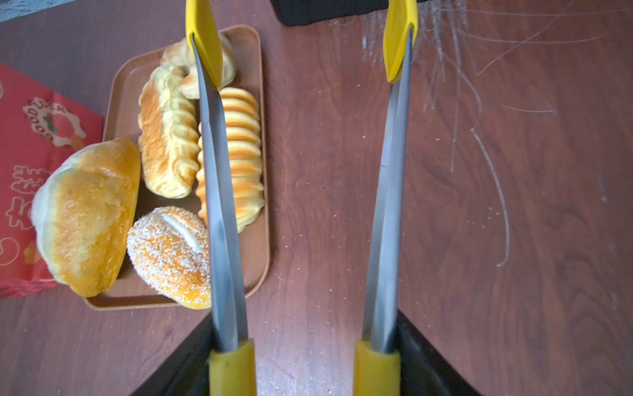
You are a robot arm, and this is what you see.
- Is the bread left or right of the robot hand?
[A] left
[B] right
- [A] left
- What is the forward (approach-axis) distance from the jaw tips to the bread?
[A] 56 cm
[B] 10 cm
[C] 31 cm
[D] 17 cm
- [B] 10 cm
